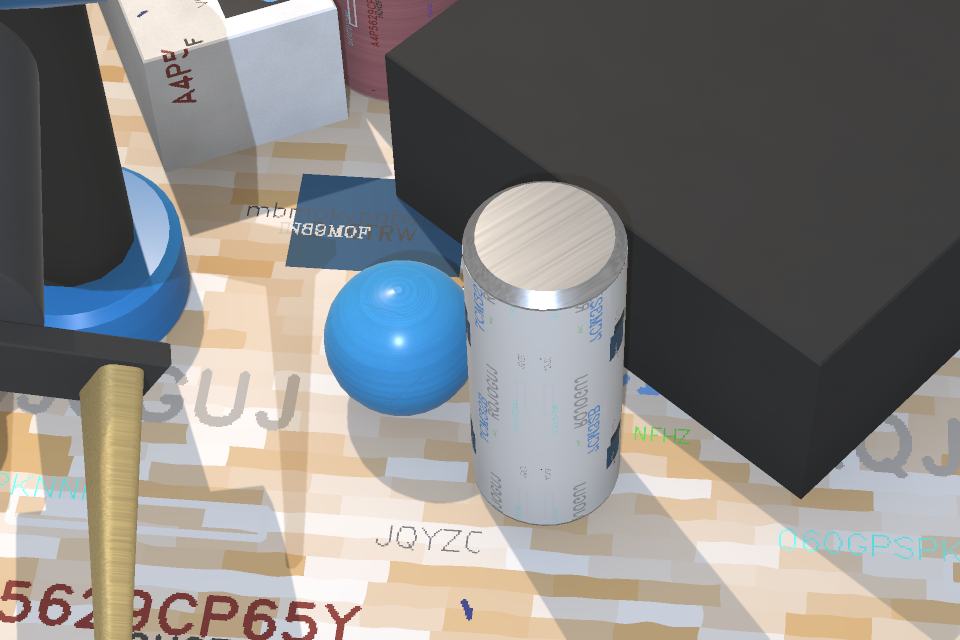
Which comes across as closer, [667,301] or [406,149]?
[667,301]

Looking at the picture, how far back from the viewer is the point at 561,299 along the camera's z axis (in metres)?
0.745

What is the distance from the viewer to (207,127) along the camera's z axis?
944 millimetres

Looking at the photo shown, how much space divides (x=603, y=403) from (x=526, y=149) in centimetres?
10.5

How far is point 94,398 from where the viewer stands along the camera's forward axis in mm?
519

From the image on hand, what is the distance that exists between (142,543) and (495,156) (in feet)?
0.619

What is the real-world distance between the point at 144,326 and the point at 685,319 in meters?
0.203

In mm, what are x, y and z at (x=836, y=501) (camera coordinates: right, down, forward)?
(128, 65, 853)

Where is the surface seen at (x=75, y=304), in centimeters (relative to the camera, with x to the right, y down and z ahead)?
(-14.8, -0.6, 87.2)

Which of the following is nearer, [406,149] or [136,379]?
[136,379]

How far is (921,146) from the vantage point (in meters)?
0.845

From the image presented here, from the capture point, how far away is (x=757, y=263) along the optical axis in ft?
2.674

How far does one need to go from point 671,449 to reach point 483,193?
0.119 metres

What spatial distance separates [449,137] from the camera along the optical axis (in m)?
0.883

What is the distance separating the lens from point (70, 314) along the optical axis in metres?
0.869

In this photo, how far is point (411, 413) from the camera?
860 mm

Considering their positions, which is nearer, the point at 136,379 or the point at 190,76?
the point at 136,379

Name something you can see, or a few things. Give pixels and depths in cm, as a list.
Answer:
- can [545, 349]: 76.2 cm
